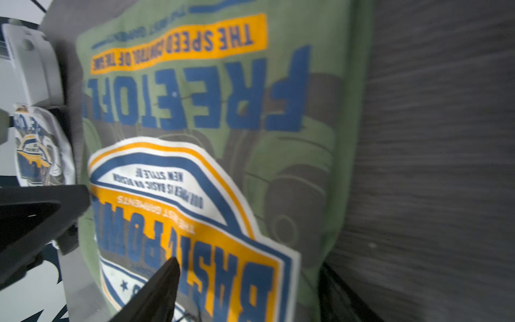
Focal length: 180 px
tool tip to the emblem at (181,223): 4 cm
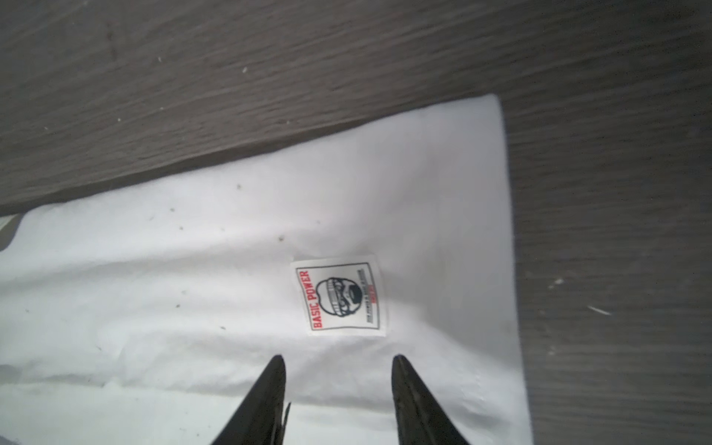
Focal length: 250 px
tool tip to the small printed label at (341,297): 3 cm
